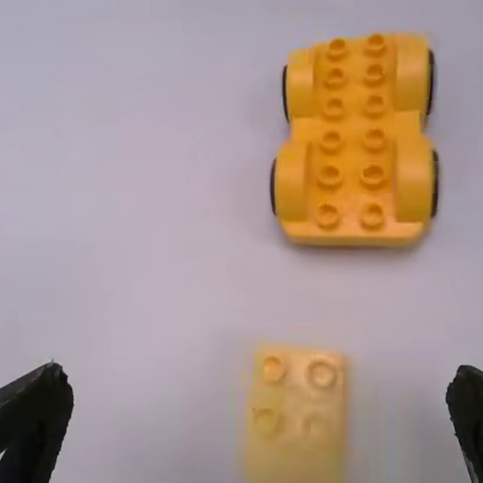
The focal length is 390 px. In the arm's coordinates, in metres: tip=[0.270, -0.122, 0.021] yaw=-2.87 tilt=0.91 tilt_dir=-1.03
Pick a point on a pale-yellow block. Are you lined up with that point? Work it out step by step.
Pale-yellow block: pixel (296, 428)
Spot straight below the gripper: (295, 393)
Gap right in the picture ~ 0.000 m
Gap up in the picture ~ -0.010 m
Picture right, in the arm's axes = (cos(yaw), sin(yaw)) = (cos(-2.87), sin(-2.87)) = (-0.963, -0.268)
Picture up, in the arm's axes = (-sin(yaw), cos(yaw)) = (0.268, -0.963)
Move = gap right * picture right + gap up * picture up = 0.000 * (-0.963, -0.268) + (-0.010) * (0.268, -0.963) = (-0.003, 0.010) m
Target = tip + move = (0.270, -0.122) + (-0.003, 0.010) = (0.267, -0.112) m
Distance to move = sqrt((-0.003)**2 + 0.010**2) = 0.010 m
Lined up (within 0.02 m)? 0.010 < 0.02, so yes
